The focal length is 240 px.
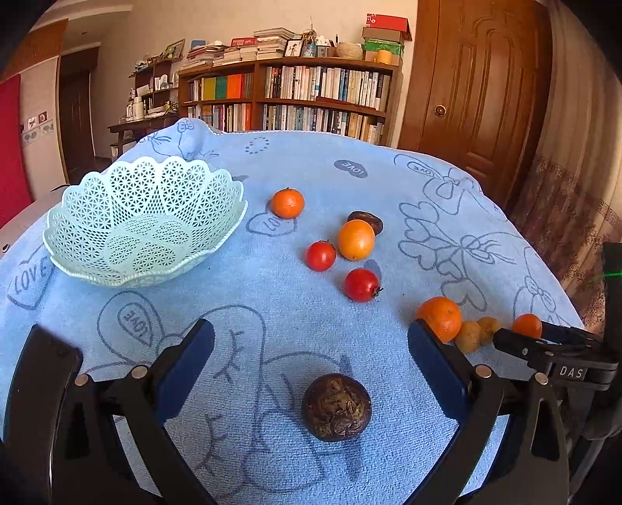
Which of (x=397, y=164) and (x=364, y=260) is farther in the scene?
(x=397, y=164)

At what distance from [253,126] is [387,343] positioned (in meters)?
1.556

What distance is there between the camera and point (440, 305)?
0.163 metres

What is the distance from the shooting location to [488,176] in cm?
106.5

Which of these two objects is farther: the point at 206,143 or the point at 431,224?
the point at 206,143

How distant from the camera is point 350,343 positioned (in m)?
0.167

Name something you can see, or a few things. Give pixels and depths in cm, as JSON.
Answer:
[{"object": "bookshelf", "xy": [287, 96], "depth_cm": 120.4}, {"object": "blue towel", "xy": [318, 311], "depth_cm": 18.6}, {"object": "table", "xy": [296, 162], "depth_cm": 42.1}]

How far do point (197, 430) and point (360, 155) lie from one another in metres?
0.542

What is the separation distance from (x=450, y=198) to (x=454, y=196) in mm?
20

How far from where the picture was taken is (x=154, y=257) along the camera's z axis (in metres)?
0.201

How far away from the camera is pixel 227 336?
15.8 cm

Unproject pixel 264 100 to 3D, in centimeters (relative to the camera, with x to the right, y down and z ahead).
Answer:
(-26.8, -95.2, 123.4)

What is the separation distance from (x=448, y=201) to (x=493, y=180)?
3.733 feet

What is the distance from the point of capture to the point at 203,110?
148.6 centimetres

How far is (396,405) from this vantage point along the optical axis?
12.7cm

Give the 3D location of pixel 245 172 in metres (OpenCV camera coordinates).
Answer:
(-0.105, -0.137, 0.373)

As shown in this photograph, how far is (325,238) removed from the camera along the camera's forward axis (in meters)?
0.262

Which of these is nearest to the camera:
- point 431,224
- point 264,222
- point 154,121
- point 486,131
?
point 264,222
